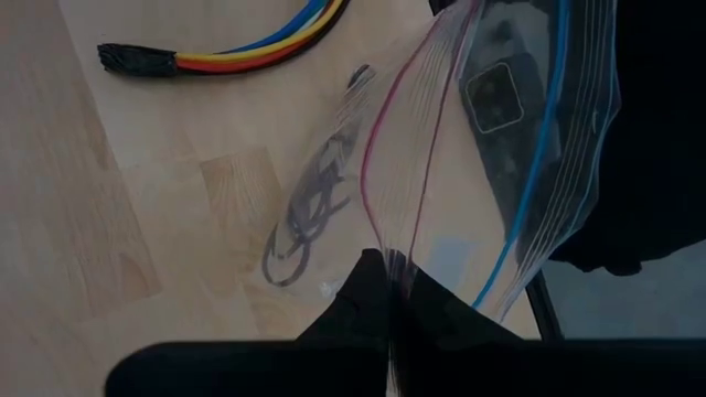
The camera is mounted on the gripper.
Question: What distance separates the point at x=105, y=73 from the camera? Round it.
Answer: approx. 21 cm

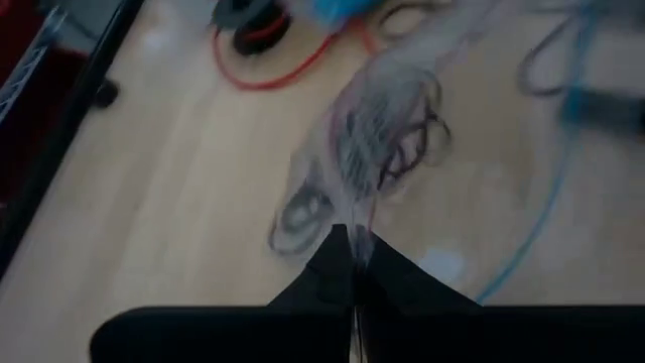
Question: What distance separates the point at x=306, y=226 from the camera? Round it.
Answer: approx. 22 cm

